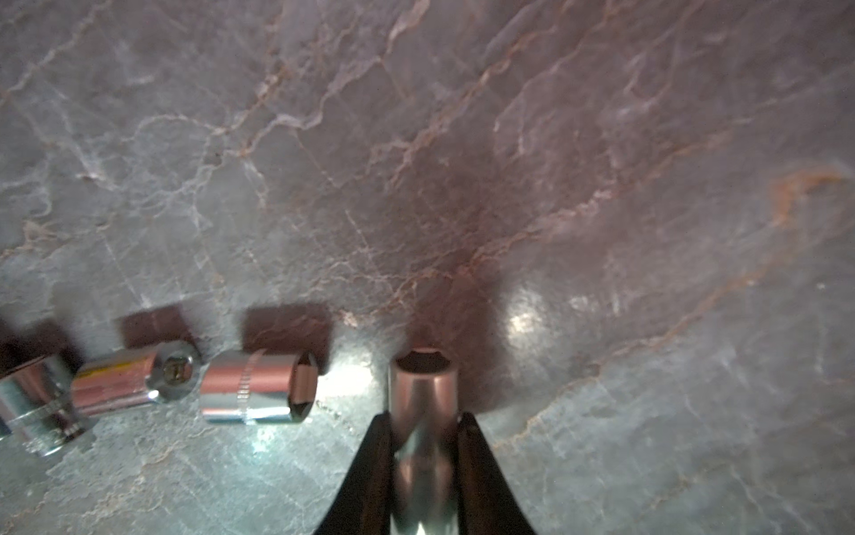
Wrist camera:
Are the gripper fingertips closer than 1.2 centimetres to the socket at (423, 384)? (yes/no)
No.
